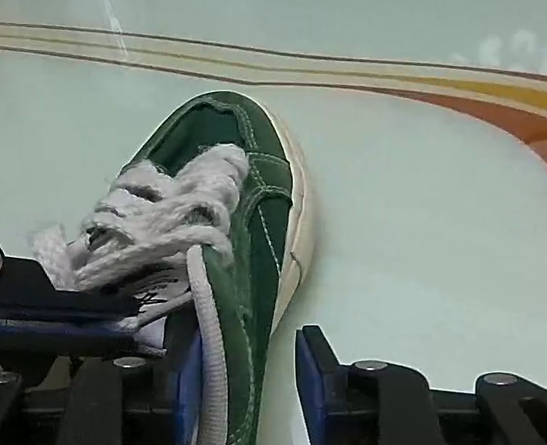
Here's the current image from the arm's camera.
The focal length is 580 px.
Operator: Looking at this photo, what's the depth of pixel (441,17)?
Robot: 43.6 cm.
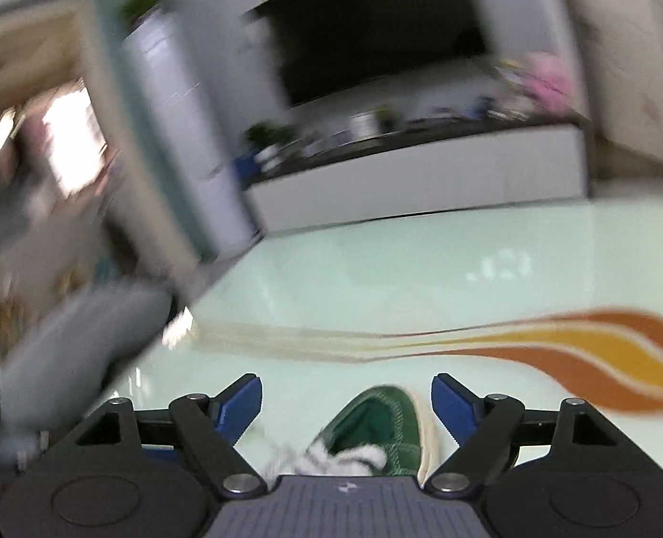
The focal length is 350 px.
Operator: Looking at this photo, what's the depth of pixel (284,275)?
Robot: 61.9 cm.
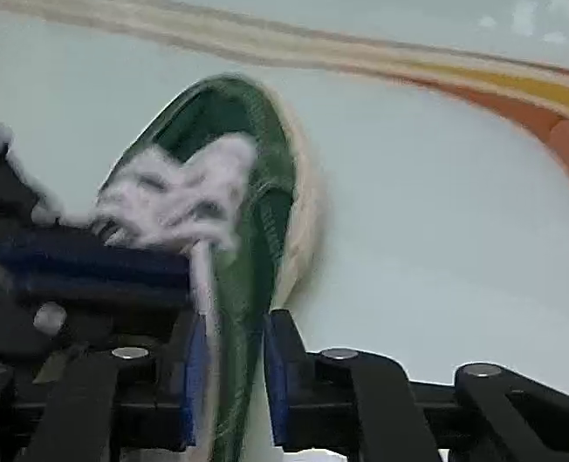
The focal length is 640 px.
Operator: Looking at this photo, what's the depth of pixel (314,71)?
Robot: 41.5 cm.
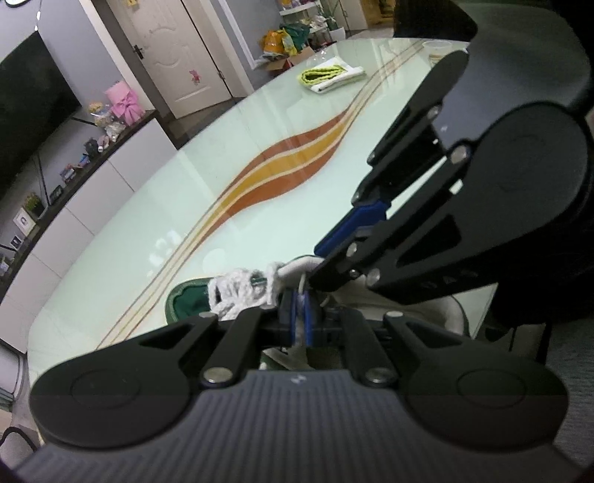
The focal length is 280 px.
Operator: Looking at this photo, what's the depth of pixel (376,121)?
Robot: 38.0 cm.
